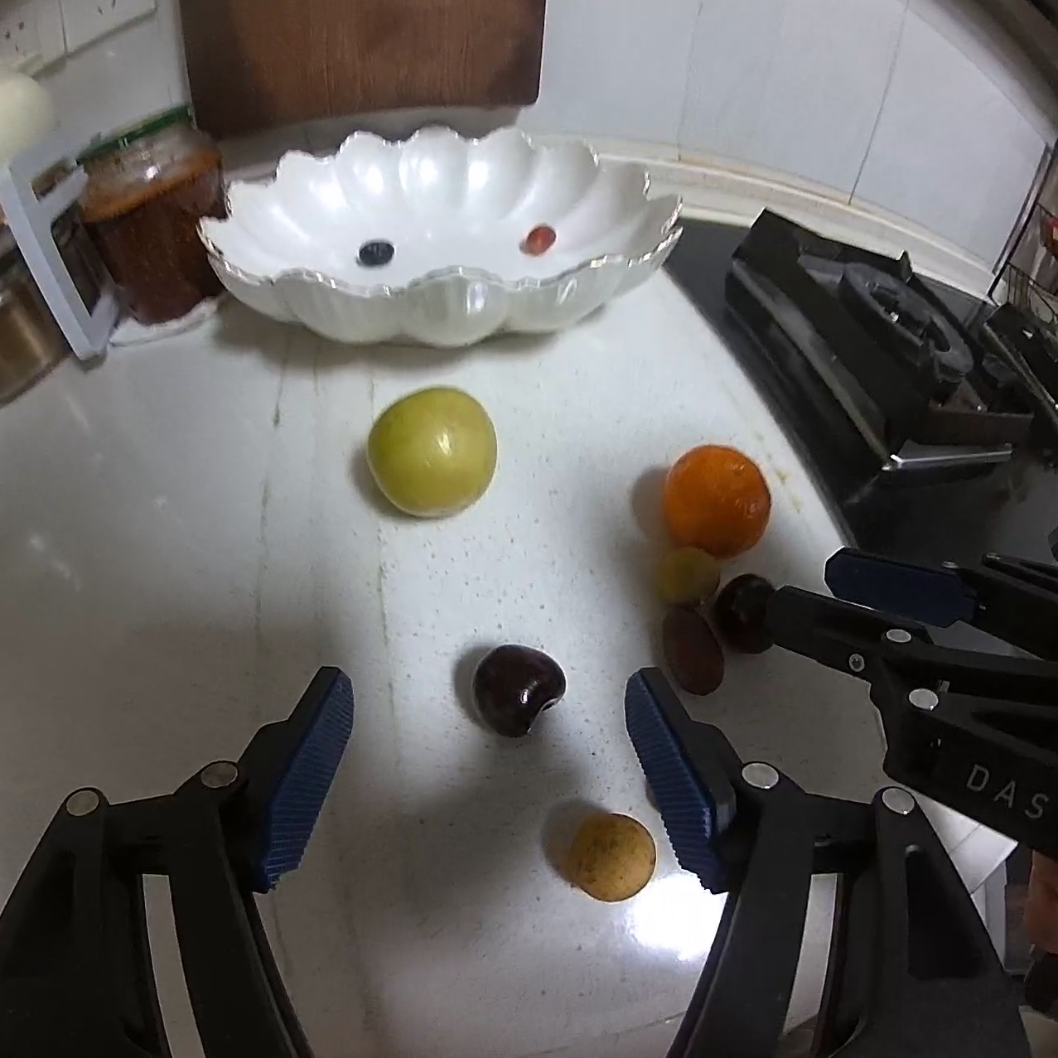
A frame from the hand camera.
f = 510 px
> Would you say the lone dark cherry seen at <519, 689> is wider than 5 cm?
No.
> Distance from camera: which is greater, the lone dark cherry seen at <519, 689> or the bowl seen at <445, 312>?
The bowl.
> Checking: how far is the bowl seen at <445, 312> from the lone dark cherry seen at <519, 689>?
147 mm.
